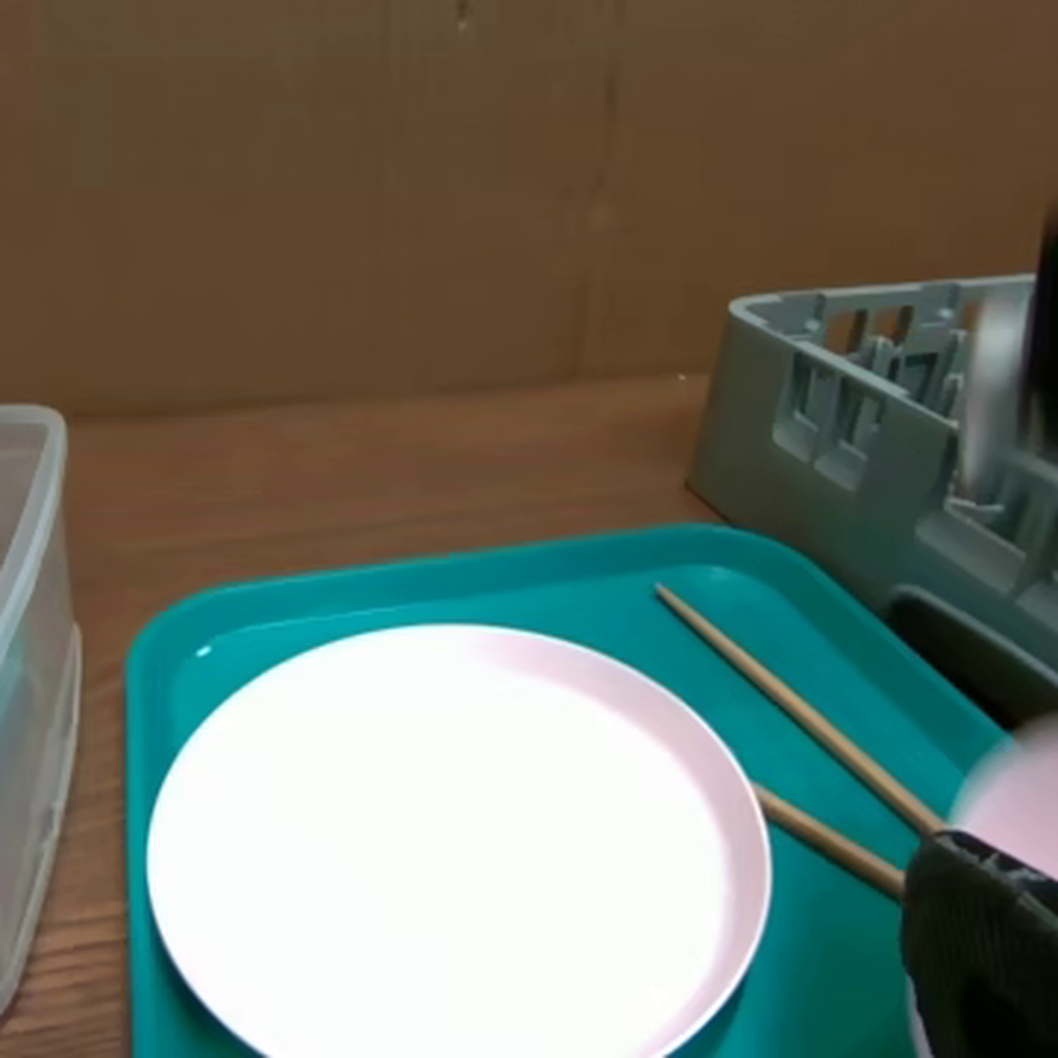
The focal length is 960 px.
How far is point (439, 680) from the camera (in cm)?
36.3
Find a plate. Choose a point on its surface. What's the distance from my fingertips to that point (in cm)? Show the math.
Where the fingertips would meet: pixel (442, 870), depth ≈ 9.5 cm
Plate: pixel (459, 847), depth ≈ 30.3 cm
Ahead = object depth − fingertip depth = 30.3 − 9.5 = 20.8 cm
Right of the fingertips ≈ 0.3 cm
Down from the fingertips ≈ 6.6 cm
Total distance = √(ahead² + right² + down²) = √(20.8² + 0.3² + 6.6²) = 21.8 cm
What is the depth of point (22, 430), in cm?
33.6
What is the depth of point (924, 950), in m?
0.093
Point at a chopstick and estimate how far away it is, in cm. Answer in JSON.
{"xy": [824, 733], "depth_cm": 35.5}
